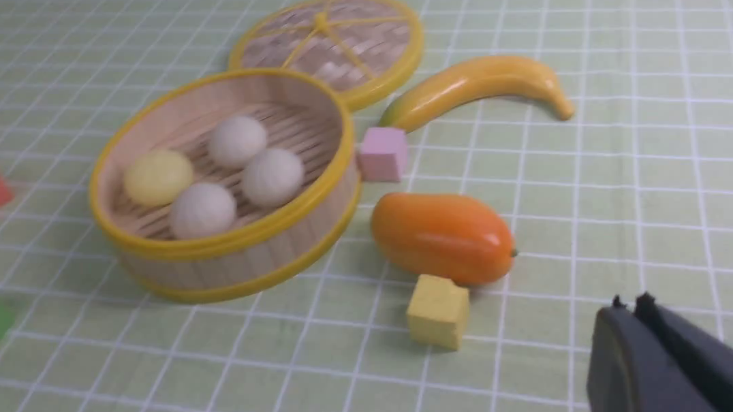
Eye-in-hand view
Q: Checking: how far is point (511,137) from my camera right now? Report lengths in centimetres. Reply in plain English.
A: About 57 cm.
Q: Camera-to-point (460,200) range? Report lengths in centimetres. Reply in plain English.
A: It's roughly 45 cm from the lens.
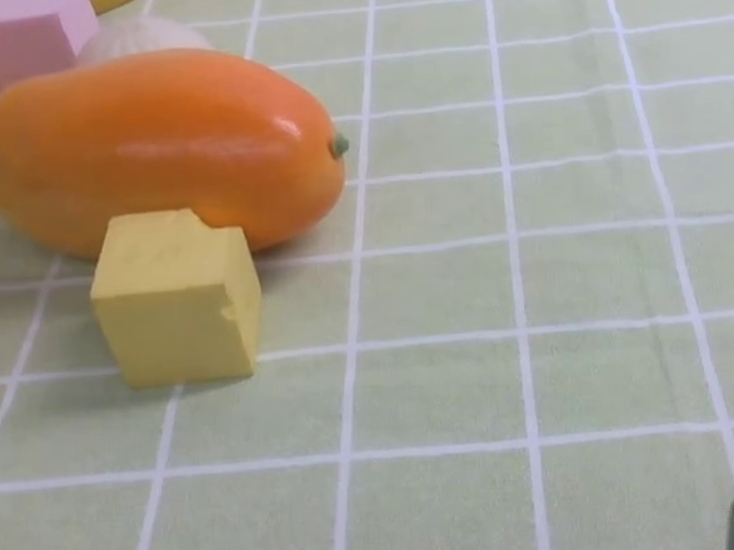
Q: Checking: how far is point (643,519) from my camera right now? Report lengths in centimetres. Reply in plain English.
A: About 26 cm.
Q: Camera-to-point (276,181) range? Report lengths in centimetres. Reply in plain English.
A: It's roughly 32 cm from the lens.
